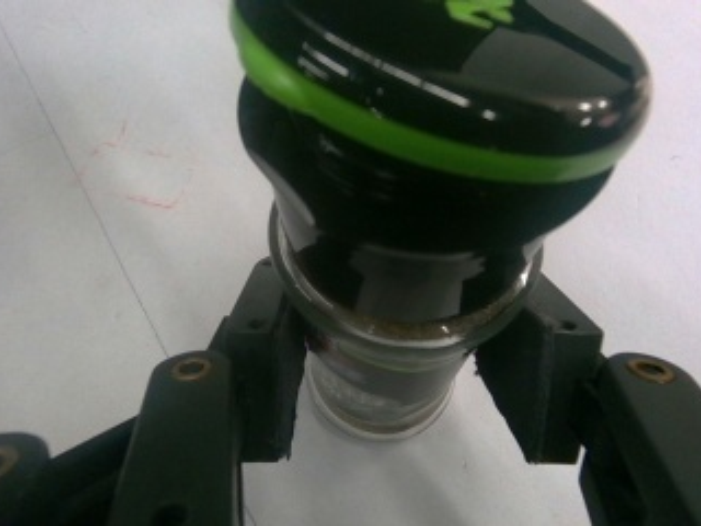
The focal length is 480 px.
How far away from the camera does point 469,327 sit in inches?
2.47

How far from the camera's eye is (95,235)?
0.539ft

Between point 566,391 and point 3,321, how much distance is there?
161 mm

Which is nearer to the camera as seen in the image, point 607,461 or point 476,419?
point 607,461

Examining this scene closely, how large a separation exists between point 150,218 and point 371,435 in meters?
0.107

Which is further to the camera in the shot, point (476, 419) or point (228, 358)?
point (476, 419)

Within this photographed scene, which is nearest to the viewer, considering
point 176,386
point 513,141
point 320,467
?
point 513,141

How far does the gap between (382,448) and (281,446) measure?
2.39 inches

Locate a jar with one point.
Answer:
(399, 296)

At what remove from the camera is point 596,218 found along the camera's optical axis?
0.168 metres

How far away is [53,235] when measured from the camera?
0.164 metres

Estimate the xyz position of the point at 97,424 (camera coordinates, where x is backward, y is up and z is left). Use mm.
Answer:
(-133, -45, 71)

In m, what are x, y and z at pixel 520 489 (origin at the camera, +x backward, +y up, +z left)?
(-0.125, -0.060, -0.045)

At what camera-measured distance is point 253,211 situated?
0.557ft

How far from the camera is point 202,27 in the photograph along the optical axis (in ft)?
0.731

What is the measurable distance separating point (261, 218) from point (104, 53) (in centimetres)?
12.0

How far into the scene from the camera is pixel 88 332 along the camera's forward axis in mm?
146

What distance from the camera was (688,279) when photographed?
156mm
